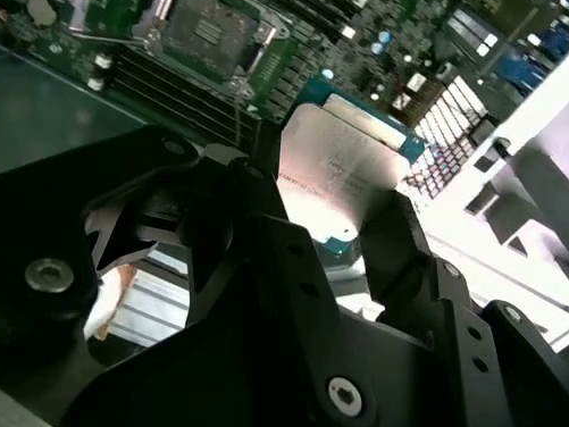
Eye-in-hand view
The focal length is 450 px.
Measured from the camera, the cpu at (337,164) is 5.7 in away.
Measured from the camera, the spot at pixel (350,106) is 5.5 in away.
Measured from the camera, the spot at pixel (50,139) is 14.7 in away.
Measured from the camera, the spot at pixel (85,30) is 13.4 in away.
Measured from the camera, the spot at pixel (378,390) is 3.0 in away.
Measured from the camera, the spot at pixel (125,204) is 3.7 in away.
